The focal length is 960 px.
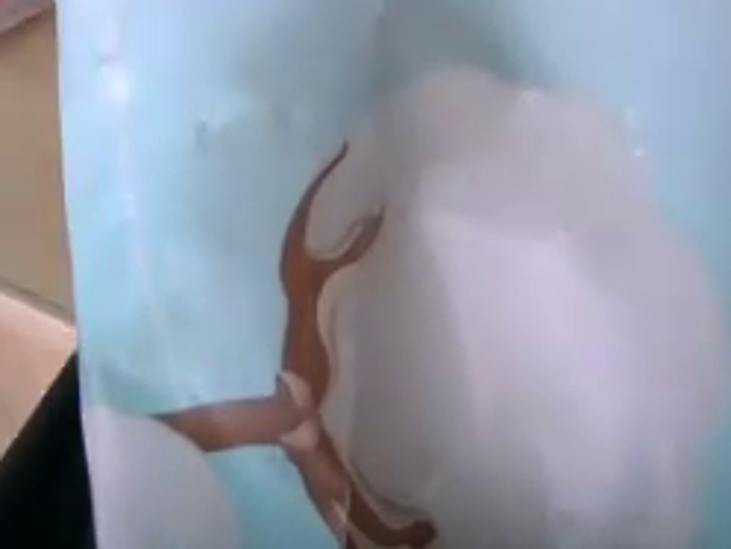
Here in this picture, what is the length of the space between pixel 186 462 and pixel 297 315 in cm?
1.5

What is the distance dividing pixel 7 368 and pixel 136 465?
29.1 cm

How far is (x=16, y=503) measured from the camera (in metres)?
0.089

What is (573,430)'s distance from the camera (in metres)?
0.076

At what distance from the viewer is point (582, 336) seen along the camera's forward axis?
76 millimetres

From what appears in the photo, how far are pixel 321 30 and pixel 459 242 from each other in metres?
0.020

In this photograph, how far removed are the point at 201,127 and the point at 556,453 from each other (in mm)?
39

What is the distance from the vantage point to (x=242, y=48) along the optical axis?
0.254 feet

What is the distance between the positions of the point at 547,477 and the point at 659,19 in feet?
0.120

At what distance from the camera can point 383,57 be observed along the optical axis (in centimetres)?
7.9

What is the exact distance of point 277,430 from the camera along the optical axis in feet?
0.261

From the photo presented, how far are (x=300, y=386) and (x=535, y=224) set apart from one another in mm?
23

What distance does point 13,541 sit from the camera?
86 millimetres

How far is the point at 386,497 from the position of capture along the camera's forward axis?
7.9cm

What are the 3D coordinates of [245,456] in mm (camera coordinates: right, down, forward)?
(-10, 15, 79)

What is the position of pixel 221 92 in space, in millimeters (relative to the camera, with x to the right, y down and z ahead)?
(-11, -14, 77)

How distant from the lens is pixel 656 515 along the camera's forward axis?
0.076 meters

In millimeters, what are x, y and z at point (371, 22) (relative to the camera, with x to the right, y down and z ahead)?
(1, -20, 79)
